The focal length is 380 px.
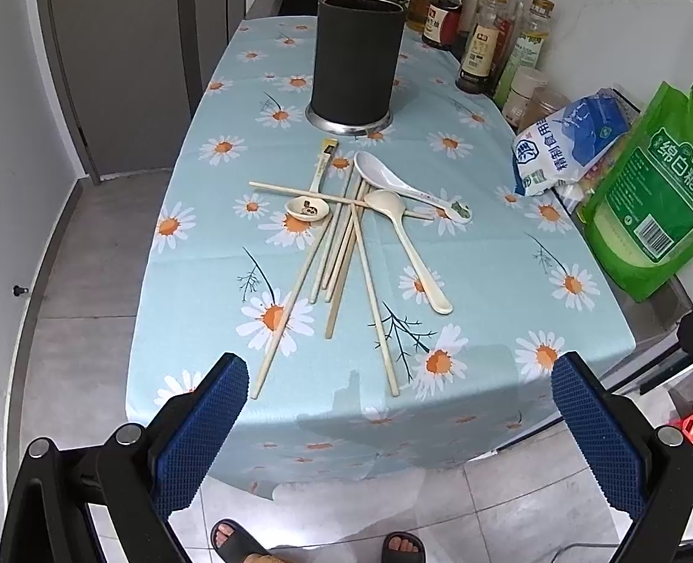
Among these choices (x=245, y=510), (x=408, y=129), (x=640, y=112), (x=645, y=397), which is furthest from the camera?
(x=645, y=397)

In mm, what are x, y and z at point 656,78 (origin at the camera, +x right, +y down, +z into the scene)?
(347, -230, 273)

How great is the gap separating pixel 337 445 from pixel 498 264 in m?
0.24

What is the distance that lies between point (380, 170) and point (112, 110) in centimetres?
159.2

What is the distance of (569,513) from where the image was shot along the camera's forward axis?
91.6 centimetres

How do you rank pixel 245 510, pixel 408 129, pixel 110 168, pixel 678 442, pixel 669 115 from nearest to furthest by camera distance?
pixel 678 442 → pixel 669 115 → pixel 408 129 → pixel 245 510 → pixel 110 168

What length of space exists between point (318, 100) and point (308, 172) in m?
0.11

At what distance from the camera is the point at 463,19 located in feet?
1.92

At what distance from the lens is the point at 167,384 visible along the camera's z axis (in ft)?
0.87

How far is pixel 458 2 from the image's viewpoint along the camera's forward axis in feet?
1.93

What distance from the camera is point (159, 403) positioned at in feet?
0.83

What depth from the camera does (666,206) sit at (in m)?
0.27

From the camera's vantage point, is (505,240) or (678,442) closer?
(678,442)

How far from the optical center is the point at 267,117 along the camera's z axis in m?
0.47

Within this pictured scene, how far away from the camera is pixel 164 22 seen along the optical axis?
1.07 meters

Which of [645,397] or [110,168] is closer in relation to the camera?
[645,397]

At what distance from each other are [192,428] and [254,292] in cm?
24.0

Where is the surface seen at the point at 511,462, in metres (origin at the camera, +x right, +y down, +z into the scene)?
(0.508, 0.604, 1.037)

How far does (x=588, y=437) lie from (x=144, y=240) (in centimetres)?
167.9

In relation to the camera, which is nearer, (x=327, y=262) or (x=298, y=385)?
(x=298, y=385)

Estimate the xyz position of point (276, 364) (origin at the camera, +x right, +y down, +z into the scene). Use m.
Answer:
(-0.054, 0.063, 0.282)

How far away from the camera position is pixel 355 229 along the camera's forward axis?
1.181 feet

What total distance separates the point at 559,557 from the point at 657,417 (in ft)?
2.34
